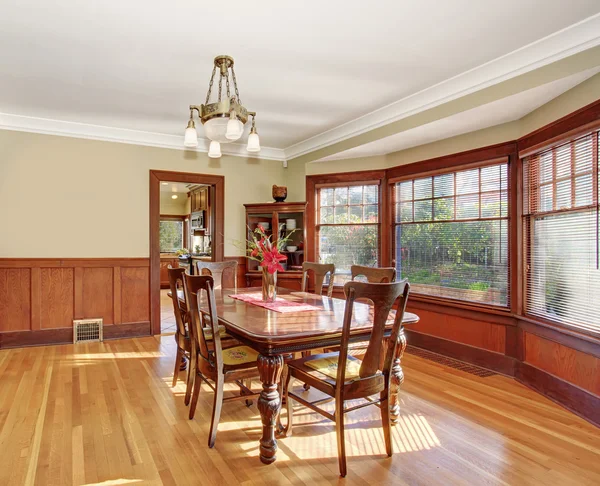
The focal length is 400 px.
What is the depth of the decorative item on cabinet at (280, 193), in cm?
570.7
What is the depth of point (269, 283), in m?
3.109
